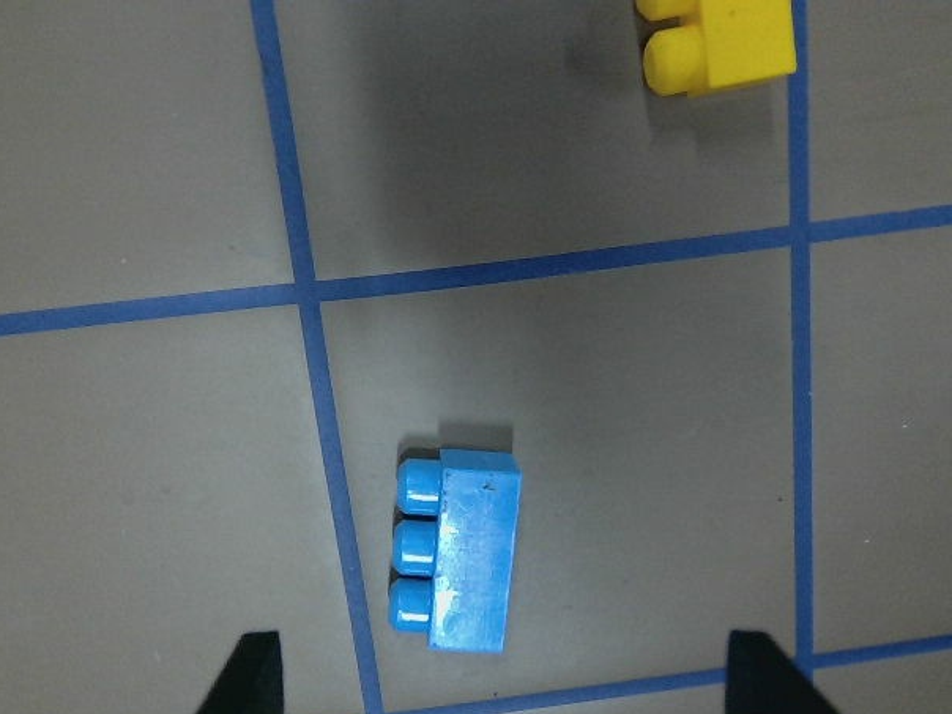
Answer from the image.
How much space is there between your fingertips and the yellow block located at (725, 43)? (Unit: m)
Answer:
0.259 meters
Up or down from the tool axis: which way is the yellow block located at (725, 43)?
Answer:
up
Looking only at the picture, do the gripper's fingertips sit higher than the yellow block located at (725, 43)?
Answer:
no
